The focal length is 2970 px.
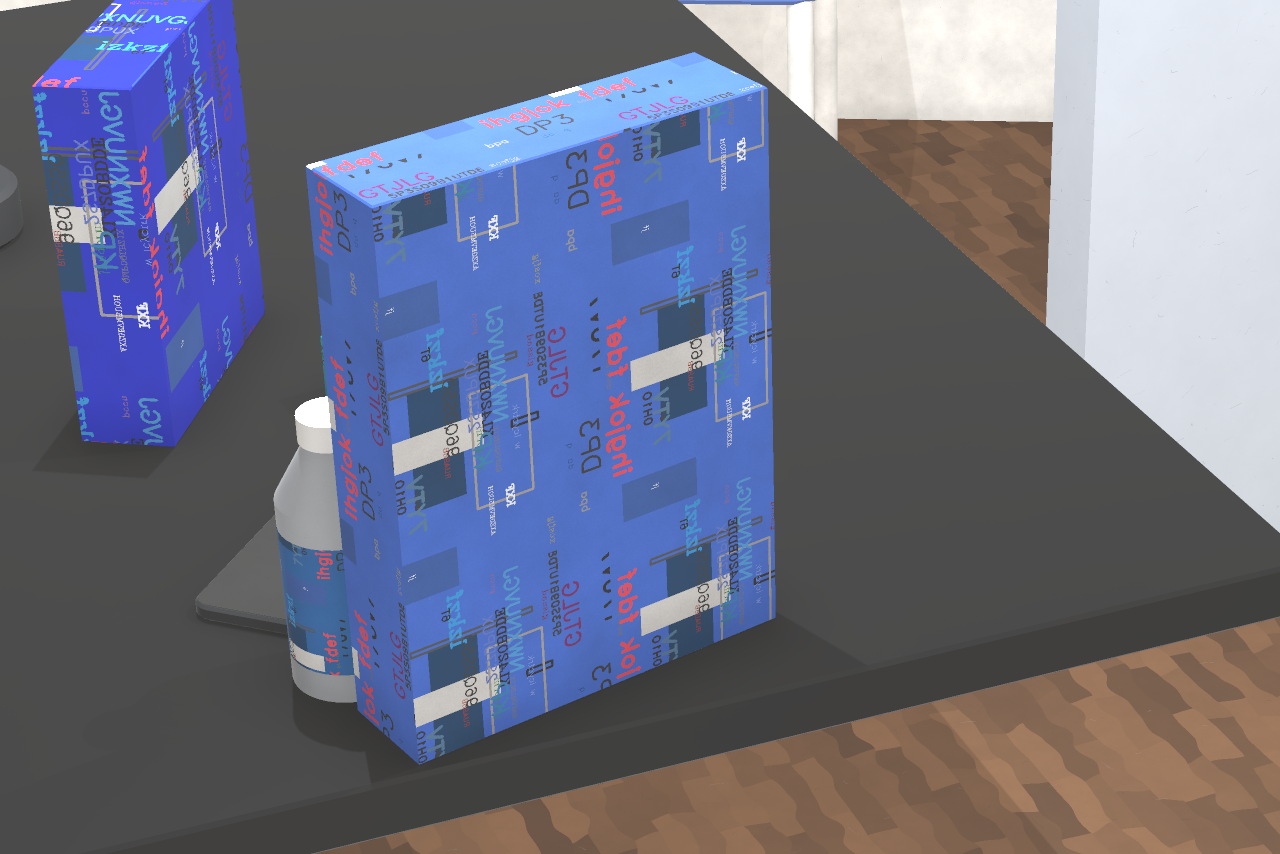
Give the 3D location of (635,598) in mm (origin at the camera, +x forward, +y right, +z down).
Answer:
(1366, -2, 79)

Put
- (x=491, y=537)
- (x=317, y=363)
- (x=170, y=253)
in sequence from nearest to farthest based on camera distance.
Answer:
(x=491, y=537)
(x=170, y=253)
(x=317, y=363)

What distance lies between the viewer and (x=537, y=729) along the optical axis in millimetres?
1350

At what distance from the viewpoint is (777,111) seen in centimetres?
197.8

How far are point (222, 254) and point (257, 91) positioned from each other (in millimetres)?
410

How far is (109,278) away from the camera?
155.3 cm

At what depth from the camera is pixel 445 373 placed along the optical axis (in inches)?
49.28

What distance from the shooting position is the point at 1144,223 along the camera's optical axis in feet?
8.634

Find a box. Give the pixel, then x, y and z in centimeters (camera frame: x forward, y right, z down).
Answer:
(549,395), at (129.0, -3.9, -1.4)

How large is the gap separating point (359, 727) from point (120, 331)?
318 millimetres

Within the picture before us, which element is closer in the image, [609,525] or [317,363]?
[609,525]

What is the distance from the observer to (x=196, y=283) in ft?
5.297

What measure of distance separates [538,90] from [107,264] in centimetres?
53.9

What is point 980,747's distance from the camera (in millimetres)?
2653

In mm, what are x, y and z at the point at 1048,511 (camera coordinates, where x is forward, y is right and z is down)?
(1506, 207, 43)

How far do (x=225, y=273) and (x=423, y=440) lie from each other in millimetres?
436

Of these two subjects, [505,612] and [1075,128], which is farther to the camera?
[1075,128]

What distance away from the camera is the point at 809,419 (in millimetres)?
1600
